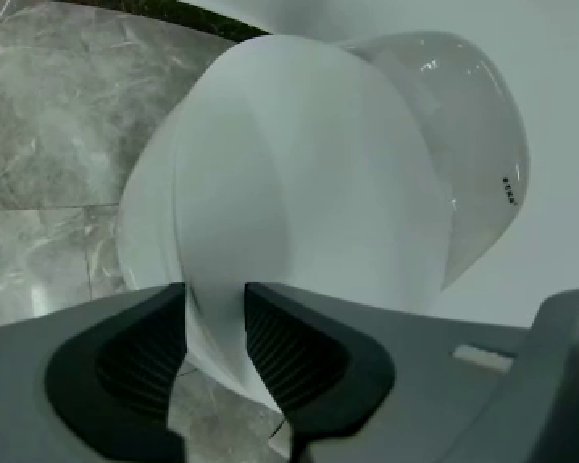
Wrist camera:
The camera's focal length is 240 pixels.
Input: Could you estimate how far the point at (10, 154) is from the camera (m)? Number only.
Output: 0.265
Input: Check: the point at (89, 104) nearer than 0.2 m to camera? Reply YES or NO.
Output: NO
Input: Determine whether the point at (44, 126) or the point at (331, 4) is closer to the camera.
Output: point at (44, 126)
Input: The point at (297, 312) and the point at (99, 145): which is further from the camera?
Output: point at (99, 145)
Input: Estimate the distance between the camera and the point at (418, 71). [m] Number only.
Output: 0.369
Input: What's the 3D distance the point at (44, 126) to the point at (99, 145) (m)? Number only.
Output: 0.136
